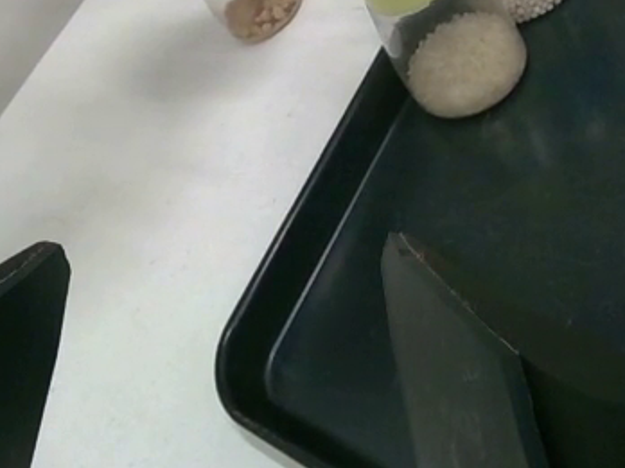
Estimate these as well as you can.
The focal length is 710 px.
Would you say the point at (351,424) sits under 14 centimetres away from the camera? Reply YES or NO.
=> NO
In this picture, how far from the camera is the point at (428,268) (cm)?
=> 12.2 centimetres
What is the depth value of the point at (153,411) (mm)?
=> 385 millimetres
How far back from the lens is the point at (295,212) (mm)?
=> 368 millimetres
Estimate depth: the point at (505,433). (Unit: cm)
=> 8.4 centimetres
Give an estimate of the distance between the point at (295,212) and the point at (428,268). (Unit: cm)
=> 24.8 centimetres
